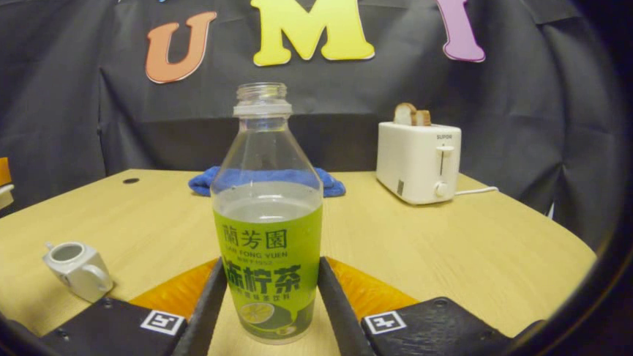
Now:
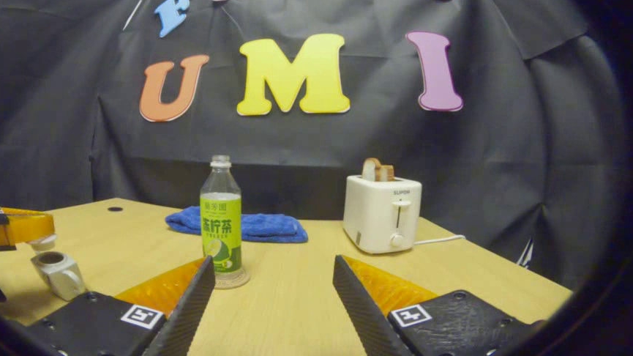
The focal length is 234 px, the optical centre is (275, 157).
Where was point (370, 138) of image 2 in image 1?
[398, 84]
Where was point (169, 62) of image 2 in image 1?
[173, 23]
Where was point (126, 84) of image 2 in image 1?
[128, 51]
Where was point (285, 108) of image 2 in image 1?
[305, 56]
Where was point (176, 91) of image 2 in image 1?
[185, 50]
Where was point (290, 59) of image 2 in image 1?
[307, 9]
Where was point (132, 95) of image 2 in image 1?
[136, 60]
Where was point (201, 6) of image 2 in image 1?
out of view
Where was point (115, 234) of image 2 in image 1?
[135, 209]
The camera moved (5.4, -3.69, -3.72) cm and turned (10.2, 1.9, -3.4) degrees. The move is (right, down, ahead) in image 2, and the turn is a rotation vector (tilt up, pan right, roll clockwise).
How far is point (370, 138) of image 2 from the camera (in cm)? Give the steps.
Match in image 1: (398, 84)
Lens distortion: too large to triangulate
Depth by eye ≈ 61.3 cm
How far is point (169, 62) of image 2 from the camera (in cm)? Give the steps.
Match in image 1: (173, 23)
Lens distortion: too large to triangulate
Depth by eye ≈ 87.8 cm
